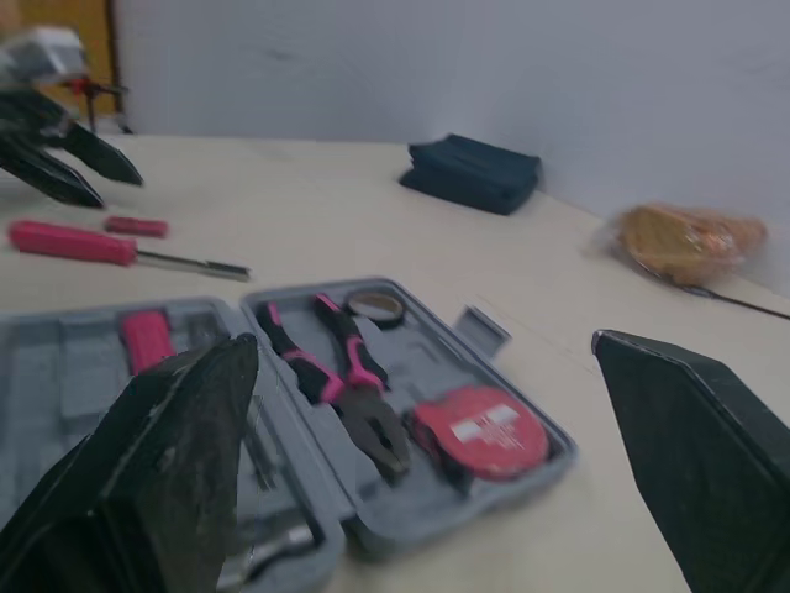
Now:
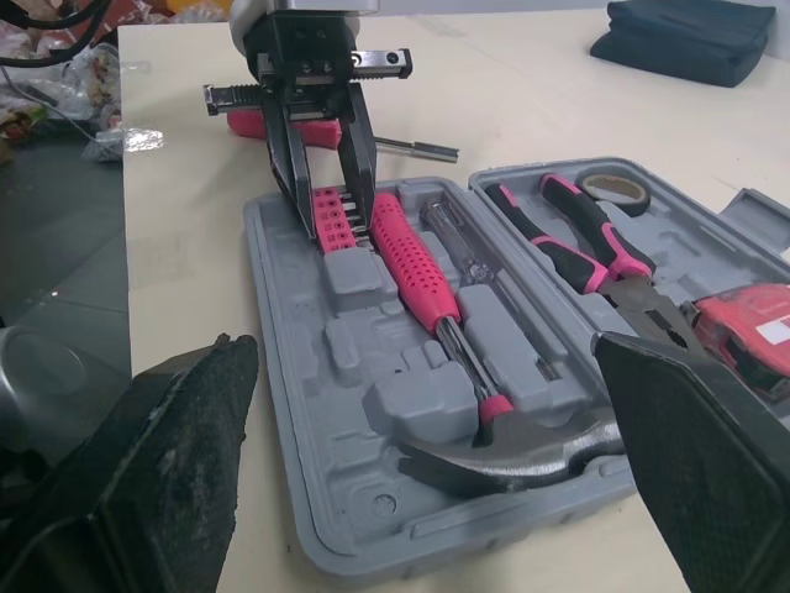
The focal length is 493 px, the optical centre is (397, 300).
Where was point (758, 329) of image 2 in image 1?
[453, 429]
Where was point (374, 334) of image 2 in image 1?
hidden
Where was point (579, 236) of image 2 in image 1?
[338, 349]
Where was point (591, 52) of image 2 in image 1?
[400, 182]
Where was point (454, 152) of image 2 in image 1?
[245, 271]
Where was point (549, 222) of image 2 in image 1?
[312, 336]
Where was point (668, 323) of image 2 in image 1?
[382, 428]
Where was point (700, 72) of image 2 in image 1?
[484, 202]
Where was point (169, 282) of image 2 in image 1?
out of view
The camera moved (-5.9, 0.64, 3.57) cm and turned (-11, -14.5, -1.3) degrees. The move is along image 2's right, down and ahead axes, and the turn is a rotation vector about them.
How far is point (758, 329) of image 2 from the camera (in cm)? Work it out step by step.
Match in image 1: (453, 429)
Lens distortion: small
With the camera's turn undone = (453, 429) rotated by (11, 14.5, 1.3) degrees = (580, 339)
Shift in x = 580 - 758 = -178 px
Pixels from centre = 580 - 397 = 183 px
Depth = (focal length * move right - pixels from centre * move ahead) / shift = (493 * (-5.9) - 183 * 3.57) / (-178) = (-2908.7 - 653.31) / (-178) = -3562.01 / (-178) = 20.0 cm
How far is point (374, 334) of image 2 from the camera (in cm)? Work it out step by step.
Match in image 1: hidden, so can't triangulate
Estimated depth ~ 19.7 cm
